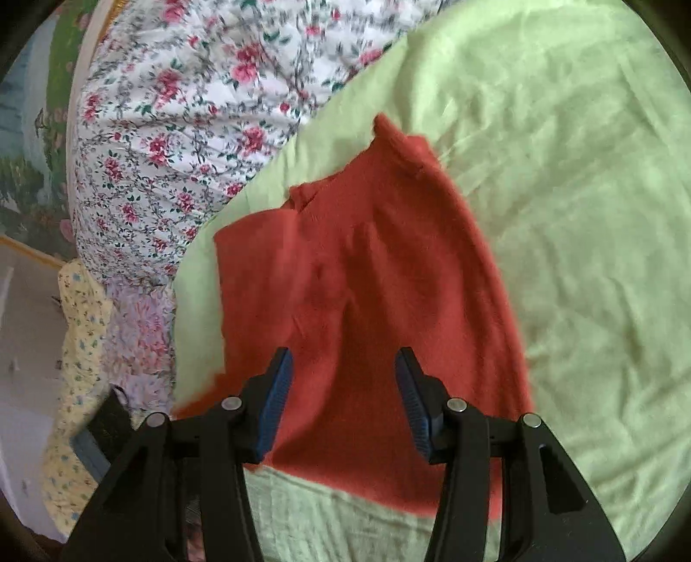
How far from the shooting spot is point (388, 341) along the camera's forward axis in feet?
0.538

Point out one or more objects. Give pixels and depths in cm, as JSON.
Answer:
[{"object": "garment", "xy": [372, 277], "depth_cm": 18.7}]

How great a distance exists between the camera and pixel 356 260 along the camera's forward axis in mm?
208

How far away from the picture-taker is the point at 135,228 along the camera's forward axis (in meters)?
0.400

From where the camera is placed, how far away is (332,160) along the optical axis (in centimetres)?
26.3

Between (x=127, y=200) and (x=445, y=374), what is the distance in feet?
1.689

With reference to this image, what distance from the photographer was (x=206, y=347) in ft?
1.382

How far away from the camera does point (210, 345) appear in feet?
1.332

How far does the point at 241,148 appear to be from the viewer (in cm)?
31.1

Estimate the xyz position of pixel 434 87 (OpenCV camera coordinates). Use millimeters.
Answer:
(79, -169, 171)

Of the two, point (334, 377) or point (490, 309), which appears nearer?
point (490, 309)

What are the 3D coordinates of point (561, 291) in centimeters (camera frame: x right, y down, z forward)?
(11.5, 0.3, 10.4)

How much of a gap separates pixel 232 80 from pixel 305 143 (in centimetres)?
12.1

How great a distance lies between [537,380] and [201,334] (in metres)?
0.506

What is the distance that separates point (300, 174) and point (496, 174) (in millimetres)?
224

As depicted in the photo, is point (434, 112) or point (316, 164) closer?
point (434, 112)

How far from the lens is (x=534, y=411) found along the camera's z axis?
101 millimetres

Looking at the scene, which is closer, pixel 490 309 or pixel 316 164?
pixel 490 309
